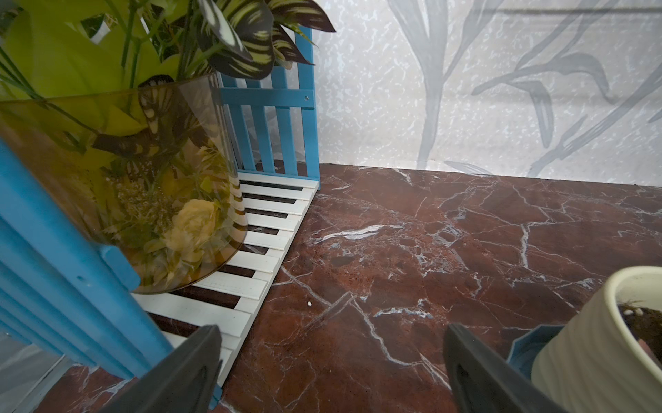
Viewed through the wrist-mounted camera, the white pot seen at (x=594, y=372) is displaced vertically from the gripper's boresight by 1.5 inches down.
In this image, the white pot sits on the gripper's right.
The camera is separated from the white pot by 4.7 inches.
